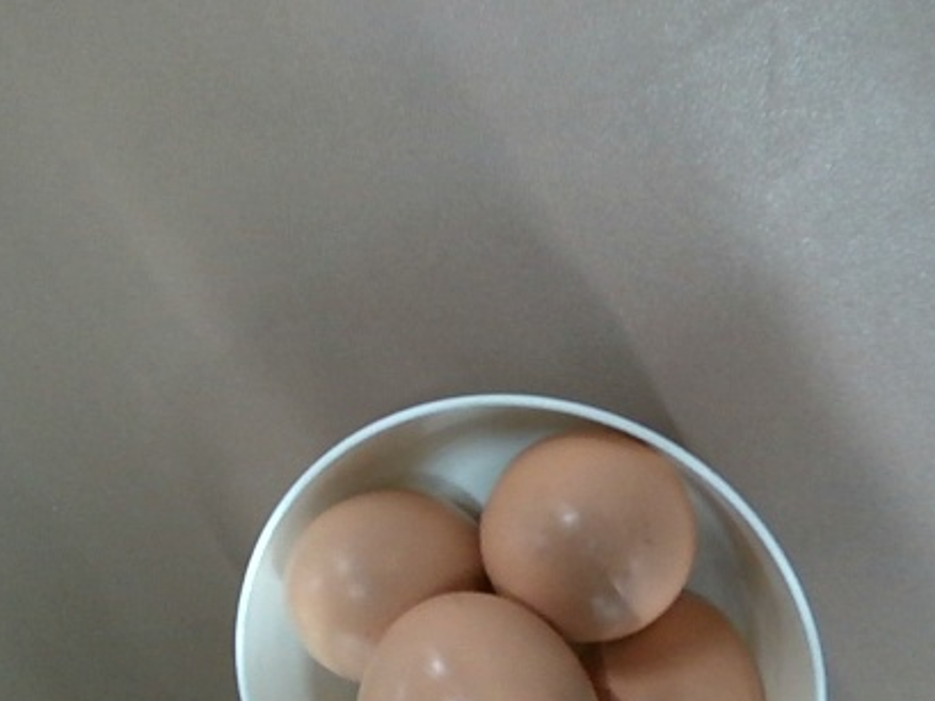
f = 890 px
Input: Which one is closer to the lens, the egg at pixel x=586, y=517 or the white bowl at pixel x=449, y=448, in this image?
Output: the egg
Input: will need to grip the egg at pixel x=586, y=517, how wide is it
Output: 4cm
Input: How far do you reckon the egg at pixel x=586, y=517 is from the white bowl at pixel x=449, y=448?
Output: 4cm
